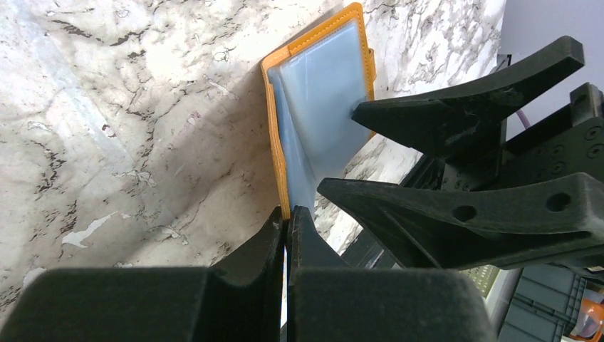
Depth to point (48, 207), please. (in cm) About 11.3 cm.
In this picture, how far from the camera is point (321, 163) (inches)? About 8.3 in.
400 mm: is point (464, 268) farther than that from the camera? Nope.
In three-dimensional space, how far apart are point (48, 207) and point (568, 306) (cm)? About 275.7 cm.
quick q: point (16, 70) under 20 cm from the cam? Yep.
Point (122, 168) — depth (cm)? About 12.9 cm.
